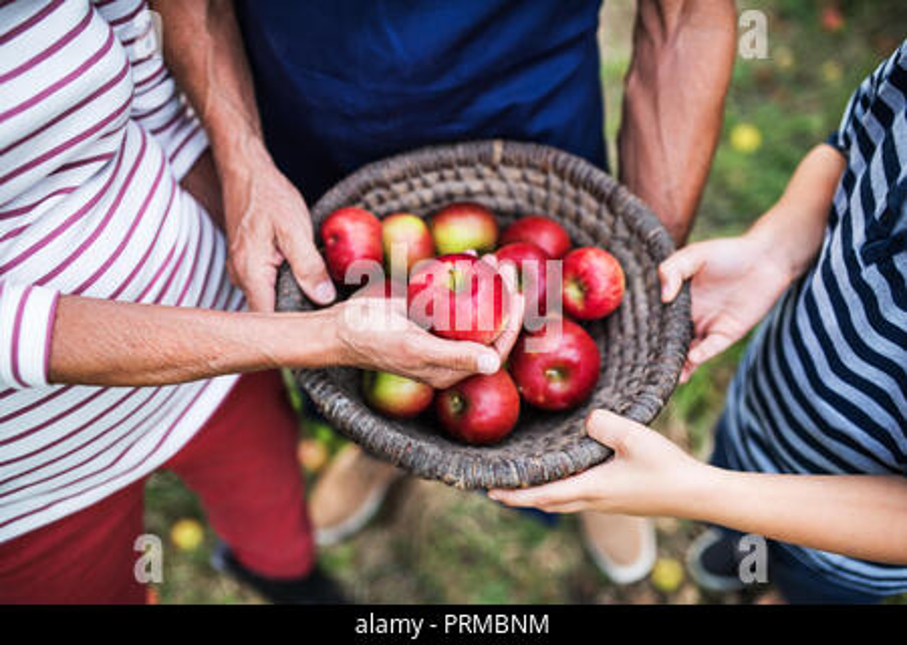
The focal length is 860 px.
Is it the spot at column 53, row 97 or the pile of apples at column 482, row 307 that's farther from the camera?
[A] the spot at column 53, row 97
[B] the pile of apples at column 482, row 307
[B]
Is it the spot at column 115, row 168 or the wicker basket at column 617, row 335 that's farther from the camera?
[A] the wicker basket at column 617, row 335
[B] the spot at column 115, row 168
[A]
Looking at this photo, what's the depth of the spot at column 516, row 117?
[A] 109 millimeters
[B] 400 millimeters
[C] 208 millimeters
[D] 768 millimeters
[D]
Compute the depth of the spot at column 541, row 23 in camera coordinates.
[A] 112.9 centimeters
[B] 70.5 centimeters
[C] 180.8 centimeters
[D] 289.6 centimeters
[B]
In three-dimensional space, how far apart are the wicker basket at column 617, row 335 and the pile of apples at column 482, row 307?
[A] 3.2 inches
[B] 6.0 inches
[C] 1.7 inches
[B]
